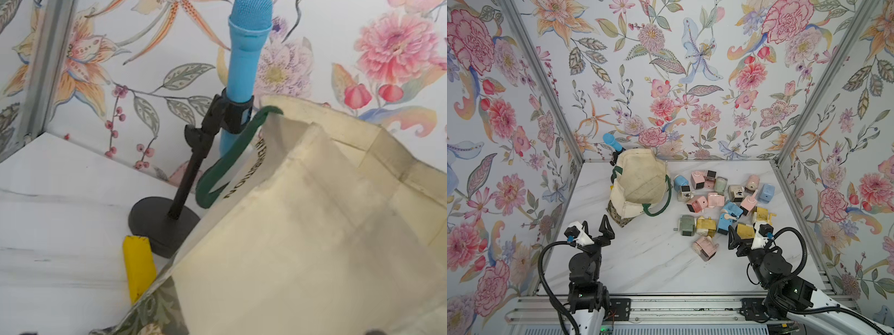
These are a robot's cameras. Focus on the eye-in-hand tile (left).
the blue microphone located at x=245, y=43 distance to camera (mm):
396
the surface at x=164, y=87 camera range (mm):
606
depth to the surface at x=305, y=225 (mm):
235
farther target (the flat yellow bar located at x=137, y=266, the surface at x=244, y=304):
flat yellow bar located at x=137, y=266
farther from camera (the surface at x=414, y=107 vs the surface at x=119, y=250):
surface at x=414, y=107
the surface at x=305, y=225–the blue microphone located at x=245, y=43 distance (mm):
229
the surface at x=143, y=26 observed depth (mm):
572
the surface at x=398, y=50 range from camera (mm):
579
